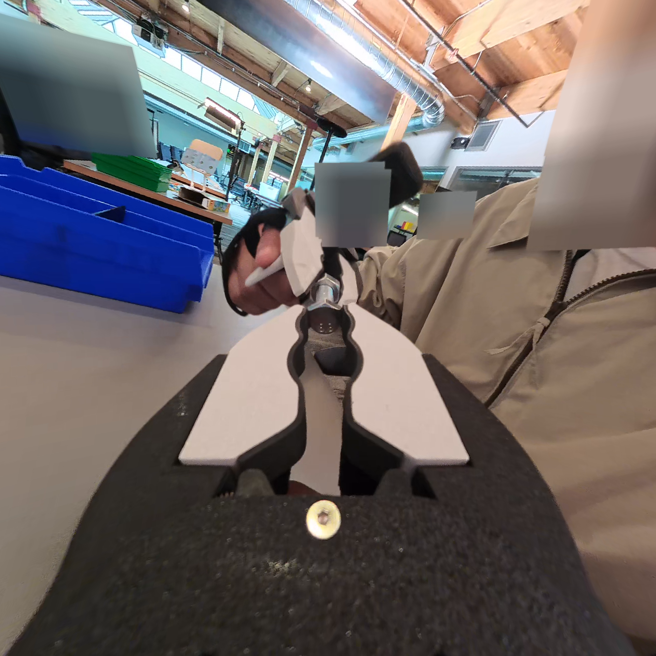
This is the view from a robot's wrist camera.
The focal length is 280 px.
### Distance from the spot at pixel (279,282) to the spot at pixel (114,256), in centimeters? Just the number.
24.3

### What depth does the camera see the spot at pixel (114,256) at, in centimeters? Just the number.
33.0

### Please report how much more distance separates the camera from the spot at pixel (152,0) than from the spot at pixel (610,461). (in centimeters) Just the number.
454.6

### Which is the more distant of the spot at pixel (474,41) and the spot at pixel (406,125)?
spot at pixel (406,125)

